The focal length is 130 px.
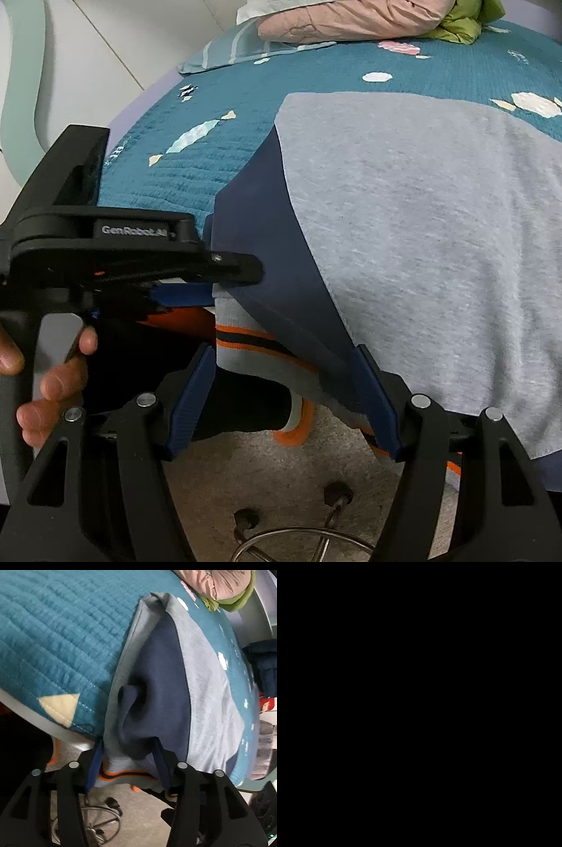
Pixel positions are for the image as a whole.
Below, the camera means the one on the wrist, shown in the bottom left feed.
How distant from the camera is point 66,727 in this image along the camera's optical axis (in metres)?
0.10

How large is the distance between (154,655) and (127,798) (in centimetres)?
74.1

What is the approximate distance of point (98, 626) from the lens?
0.352 ft

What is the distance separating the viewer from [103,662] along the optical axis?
0.361 feet

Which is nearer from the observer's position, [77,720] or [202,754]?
[77,720]

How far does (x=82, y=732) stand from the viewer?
0.11 m

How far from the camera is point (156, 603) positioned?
0.472 ft

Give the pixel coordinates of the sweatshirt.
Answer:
(209,706)

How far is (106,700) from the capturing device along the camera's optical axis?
11.3 centimetres

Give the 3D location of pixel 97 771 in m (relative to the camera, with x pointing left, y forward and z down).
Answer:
(0.029, 0.085, 0.046)

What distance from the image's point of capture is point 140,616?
0.444ft

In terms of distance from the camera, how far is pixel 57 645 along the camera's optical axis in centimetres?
8.5

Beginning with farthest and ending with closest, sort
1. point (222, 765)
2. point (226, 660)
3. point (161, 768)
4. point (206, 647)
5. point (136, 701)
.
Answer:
point (226, 660)
point (222, 765)
point (206, 647)
point (136, 701)
point (161, 768)

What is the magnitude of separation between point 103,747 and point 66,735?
35 mm

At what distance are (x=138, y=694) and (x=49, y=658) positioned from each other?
8.1 cm

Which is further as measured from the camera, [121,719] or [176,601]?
[176,601]

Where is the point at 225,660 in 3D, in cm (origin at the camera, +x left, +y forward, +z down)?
(-32.0, 37.3, -17.0)

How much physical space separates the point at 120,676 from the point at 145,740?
6.2 centimetres
